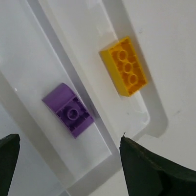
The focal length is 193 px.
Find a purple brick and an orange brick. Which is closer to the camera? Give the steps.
Purple brick: pixel (68, 114), depth ≈ 21.3 cm
Orange brick: pixel (124, 66), depth ≈ 23.5 cm
Comparison: 21.3 < 23.5
Answer: purple brick
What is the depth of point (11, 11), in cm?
19.1
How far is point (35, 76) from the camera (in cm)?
21.3
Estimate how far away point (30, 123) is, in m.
0.221
